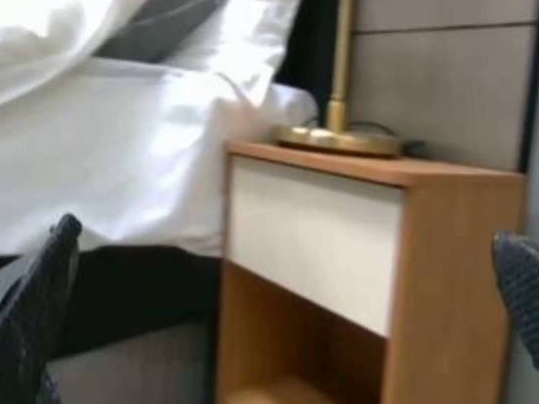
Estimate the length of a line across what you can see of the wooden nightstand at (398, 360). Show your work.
Physical size ≈ 47.0 cm
Edges: (220, 341), (501, 371)
Size in the image = sqrt((501 - 220)^2 + (371 - 341)^2) = 283 px
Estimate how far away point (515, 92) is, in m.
0.755
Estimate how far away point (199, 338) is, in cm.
95.2
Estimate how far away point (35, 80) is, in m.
0.579
